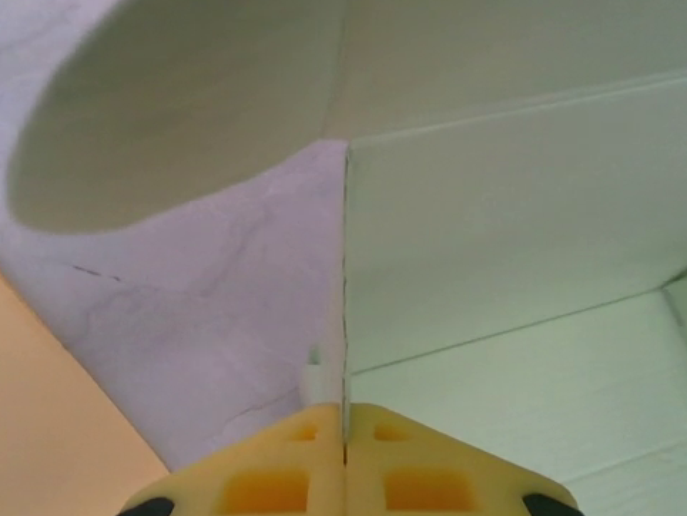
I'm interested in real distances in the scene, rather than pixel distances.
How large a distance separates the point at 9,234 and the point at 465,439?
17.7 cm

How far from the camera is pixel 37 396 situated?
18.3 centimetres

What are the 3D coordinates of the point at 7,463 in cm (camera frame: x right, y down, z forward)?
(-10.4, 6.4, 17.5)

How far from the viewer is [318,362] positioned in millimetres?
201

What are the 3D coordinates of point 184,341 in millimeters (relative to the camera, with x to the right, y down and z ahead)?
(-55, 29, 197)

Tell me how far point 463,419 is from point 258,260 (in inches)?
3.66

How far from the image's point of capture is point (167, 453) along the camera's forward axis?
7.22 inches

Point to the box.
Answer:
[535,210]

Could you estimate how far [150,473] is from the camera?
0.18 meters

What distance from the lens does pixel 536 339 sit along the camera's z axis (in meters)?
0.21

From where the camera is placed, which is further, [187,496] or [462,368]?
[462,368]

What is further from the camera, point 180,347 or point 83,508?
point 180,347

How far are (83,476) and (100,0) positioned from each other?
7.78 inches

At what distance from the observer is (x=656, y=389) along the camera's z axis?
0.21 meters

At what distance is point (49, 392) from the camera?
0.18m

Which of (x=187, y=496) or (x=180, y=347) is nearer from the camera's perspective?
(x=187, y=496)

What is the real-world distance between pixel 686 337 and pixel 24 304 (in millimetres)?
242

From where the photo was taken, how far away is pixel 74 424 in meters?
0.18
